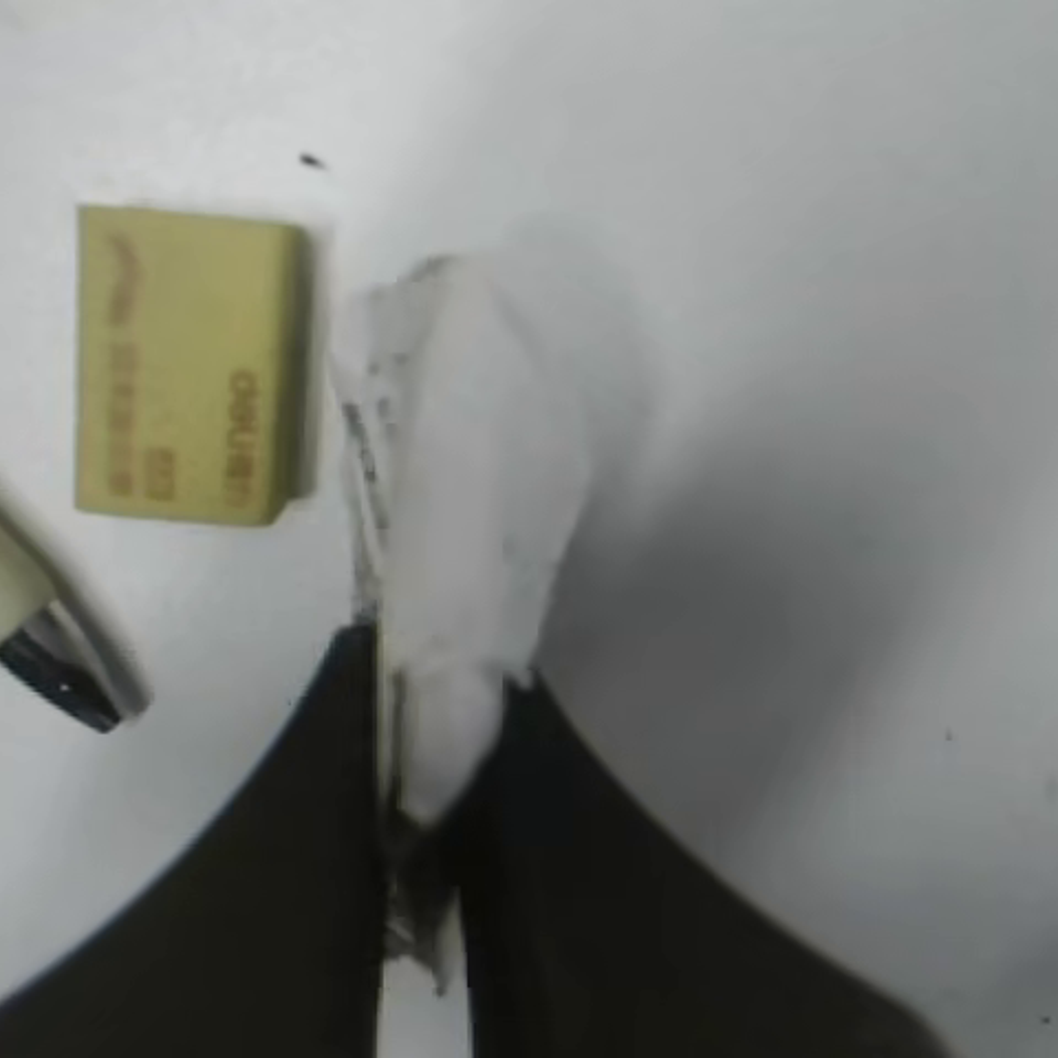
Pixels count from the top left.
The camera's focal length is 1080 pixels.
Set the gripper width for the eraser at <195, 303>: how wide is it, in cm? approximately 2.3 centimetres
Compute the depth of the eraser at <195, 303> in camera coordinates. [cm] approximately 10.5 centimetres
